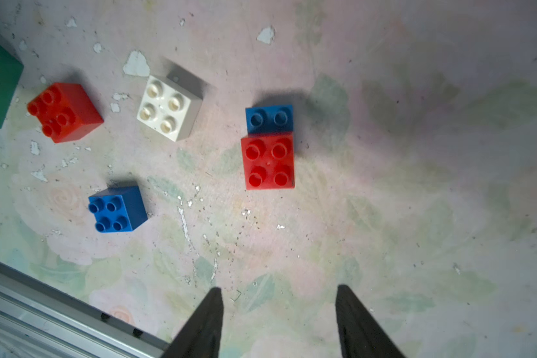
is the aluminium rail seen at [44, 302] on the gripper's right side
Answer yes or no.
no
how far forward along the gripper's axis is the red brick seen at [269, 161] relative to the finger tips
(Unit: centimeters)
6.1 centimeters
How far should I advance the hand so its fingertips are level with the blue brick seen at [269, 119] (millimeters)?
84 millimeters
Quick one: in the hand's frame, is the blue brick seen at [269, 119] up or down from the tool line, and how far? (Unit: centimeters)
up: 5.0 centimeters
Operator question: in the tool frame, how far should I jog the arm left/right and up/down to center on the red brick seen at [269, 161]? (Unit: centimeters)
left: 0.3 centimeters, up: 3.1 centimeters
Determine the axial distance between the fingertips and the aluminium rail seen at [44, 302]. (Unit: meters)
0.097 meters
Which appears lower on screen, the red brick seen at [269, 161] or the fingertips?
the fingertips
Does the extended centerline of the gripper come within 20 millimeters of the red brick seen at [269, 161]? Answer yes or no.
no
